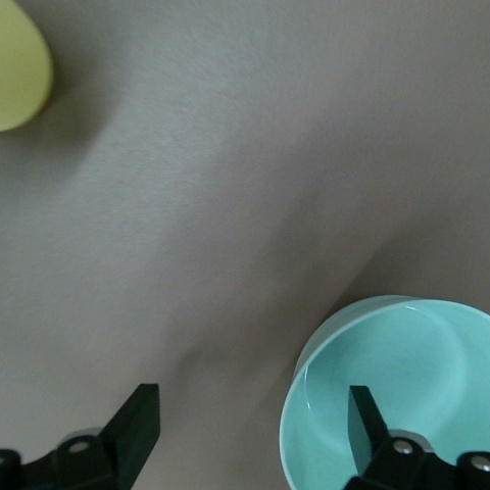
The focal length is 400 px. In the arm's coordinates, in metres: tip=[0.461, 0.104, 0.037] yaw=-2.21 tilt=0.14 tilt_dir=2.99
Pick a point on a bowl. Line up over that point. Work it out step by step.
Bowl: at (440, 379)
Spot straight below the gripper: (254, 356)
Offset right in the picture ≈ 0.097 m
Offset up in the picture ≈ -0.016 m
Picture right, in the arm's axes = (cos(yaw), sin(yaw)) = (cos(-2.21), sin(-2.21)) = (-0.597, -0.803)
Picture up, in the arm's axes = (-sin(yaw), cos(yaw)) = (0.803, -0.597)
Move = offset right × picture right + offset up × picture up = 0.097 × (-0.597, -0.803) + (-0.016) × (0.803, -0.597) = (-0.071, -0.068) m
New position = tip + move = (0.461, 0.104) + (-0.071, -0.068) = (0.390, 0.036) m
Distance to move = √((-0.071)² + (-0.068)²) = 0.098 m
Lined up already (within 0.02 m)? 0.098 ≥ 0.02, so no
